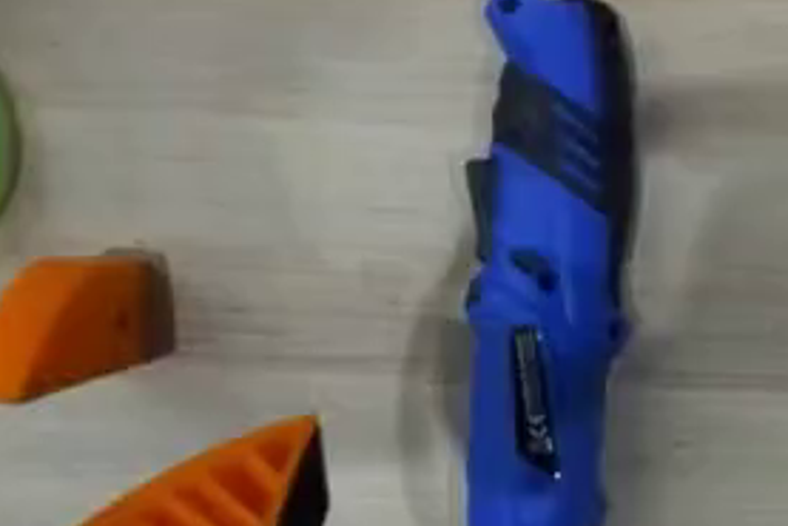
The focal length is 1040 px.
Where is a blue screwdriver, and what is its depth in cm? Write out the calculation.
Position in the image: (553, 180)
Edge pixels: (467, 320), (627, 323)
Size in pixels = sqrt((627 - 467)**2 + (323 - 320)**2) = 160 px
Real size ~ 5.3 cm
Depth = focal length * real size / size in pixels = 1040 * 5.3 / 160 = 34.5 cm
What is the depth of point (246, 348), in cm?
38.3
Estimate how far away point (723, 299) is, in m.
0.375
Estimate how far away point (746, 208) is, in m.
0.370
